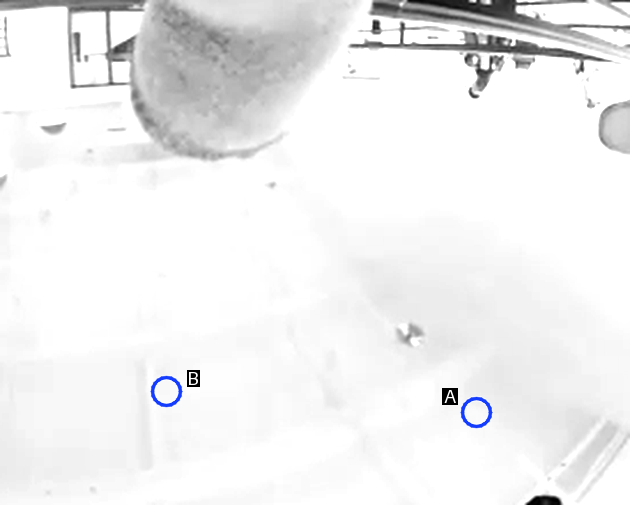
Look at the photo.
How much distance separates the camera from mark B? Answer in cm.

About 284 cm.

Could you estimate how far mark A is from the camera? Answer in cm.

261 cm, roughly.

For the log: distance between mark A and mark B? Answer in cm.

Around 243 cm, point to point.

